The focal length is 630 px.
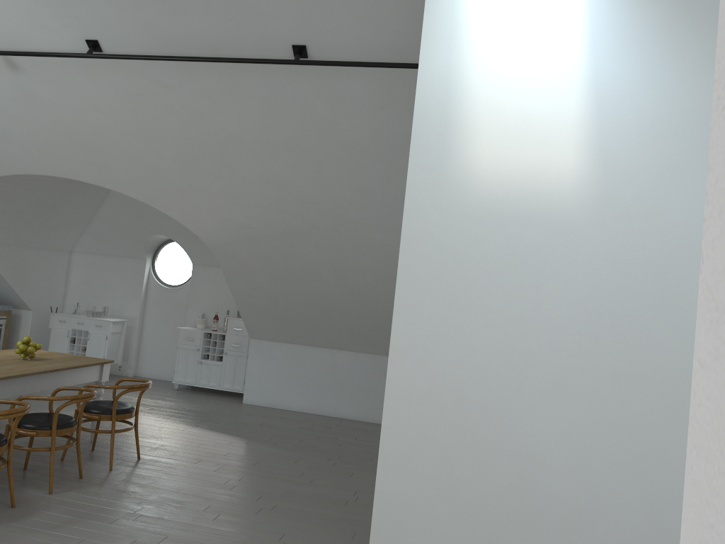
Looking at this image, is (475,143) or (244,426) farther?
(244,426)

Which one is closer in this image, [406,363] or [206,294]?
[406,363]

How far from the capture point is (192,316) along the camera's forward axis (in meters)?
9.85

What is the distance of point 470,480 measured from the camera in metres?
3.23

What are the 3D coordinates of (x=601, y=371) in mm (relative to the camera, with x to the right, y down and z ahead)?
(1198, 593, 3148)

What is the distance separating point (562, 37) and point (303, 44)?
2.39 meters

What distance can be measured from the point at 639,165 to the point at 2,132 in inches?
247

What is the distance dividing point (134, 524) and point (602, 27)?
13.9ft

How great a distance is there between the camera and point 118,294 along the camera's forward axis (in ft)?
33.2

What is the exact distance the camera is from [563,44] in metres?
3.31

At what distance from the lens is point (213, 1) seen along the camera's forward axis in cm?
493

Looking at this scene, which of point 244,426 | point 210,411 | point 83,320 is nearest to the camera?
point 244,426

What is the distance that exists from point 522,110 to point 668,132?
0.73 m

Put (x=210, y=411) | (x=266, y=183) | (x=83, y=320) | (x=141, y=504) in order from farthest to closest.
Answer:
(x=83, y=320) > (x=210, y=411) > (x=266, y=183) > (x=141, y=504)

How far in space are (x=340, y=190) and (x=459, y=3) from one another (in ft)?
9.83

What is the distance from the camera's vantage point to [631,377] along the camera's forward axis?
3118 mm

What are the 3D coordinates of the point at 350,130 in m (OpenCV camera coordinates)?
(-0.10, -1.10, 5.64)

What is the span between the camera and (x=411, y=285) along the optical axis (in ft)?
11.1

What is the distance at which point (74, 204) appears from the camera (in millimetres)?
9017

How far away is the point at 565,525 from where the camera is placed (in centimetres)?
312

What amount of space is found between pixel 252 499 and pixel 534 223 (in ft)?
10.7

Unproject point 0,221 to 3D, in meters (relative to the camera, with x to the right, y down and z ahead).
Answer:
(-4.93, -0.43, 8.54)

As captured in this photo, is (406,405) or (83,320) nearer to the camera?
(406,405)
